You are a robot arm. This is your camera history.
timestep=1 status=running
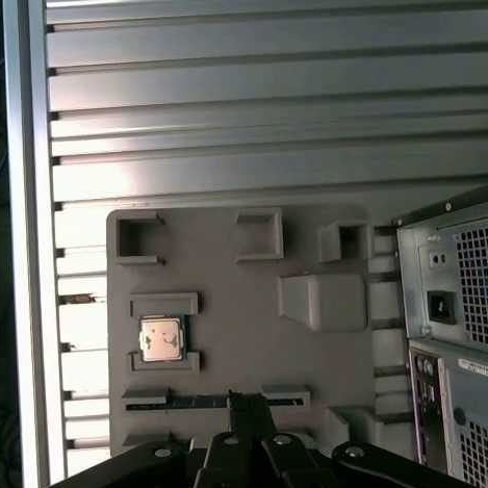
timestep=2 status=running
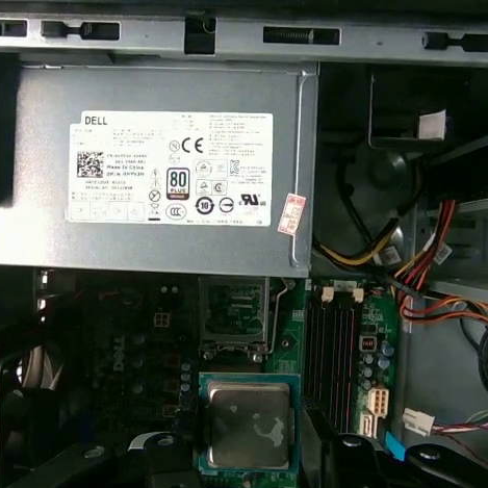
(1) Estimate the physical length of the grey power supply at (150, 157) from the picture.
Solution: 4.5 inches
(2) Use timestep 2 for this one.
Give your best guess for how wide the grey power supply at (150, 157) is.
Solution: 3.1 inches
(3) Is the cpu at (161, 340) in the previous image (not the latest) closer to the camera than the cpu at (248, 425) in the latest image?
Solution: No
